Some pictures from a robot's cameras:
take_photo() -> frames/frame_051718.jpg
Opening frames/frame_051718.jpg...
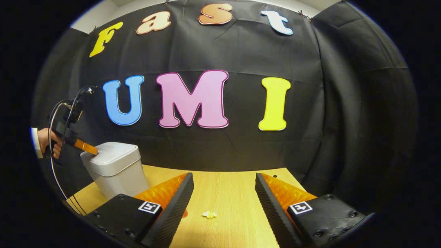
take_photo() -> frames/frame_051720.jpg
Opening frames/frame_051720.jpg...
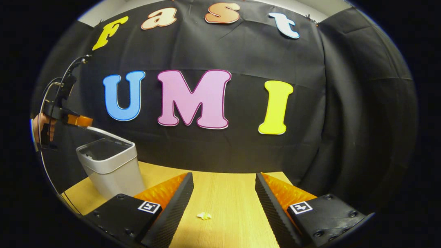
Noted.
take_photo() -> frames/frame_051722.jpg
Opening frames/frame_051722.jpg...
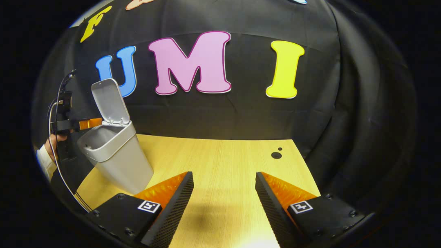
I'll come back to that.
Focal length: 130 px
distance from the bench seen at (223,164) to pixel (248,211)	22.3 cm
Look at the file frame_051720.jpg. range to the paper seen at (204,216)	33.2 cm
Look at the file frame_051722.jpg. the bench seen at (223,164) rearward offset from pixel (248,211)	18.1 cm
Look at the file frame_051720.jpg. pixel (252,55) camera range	52.6 cm
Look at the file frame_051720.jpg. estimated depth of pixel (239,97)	58.0 cm
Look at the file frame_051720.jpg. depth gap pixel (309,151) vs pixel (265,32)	17.7 cm
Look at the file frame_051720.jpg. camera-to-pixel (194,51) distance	51.8 cm
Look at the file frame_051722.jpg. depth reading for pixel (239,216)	27.3 cm
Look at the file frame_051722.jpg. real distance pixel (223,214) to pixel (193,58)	56.1 cm
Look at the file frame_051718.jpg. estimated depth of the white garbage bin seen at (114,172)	25.7 cm
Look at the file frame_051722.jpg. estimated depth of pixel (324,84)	37.8 cm
